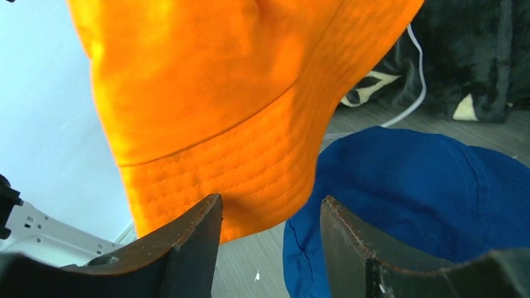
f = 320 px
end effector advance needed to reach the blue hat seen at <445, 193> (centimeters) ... 2.6
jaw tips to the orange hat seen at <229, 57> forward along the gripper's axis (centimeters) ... 2.9
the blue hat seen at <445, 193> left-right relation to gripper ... right
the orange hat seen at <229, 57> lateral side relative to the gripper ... left
